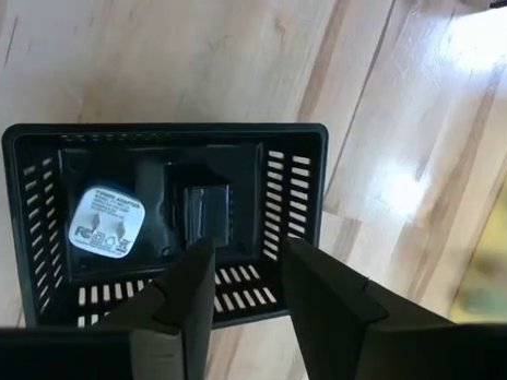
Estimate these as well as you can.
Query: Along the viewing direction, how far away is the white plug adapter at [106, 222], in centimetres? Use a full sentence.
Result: The white plug adapter at [106, 222] has a depth from the camera of 17.9 centimetres.
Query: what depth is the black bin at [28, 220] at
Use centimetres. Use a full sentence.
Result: From where the picture was taken, the black bin at [28, 220] is about 16.1 centimetres away.
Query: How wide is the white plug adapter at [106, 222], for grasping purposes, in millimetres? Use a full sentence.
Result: Side to side, the width of the white plug adapter at [106, 222] is about 33 millimetres.
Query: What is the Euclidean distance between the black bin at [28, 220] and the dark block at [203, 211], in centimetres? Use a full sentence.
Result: The estimated distance from the dark block at [203, 211] to the black bin at [28, 220] is 9.3 centimetres.
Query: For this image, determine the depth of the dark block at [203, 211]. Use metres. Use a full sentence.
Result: The camera sees the dark block at [203, 211] at a depth of 0.213 metres.
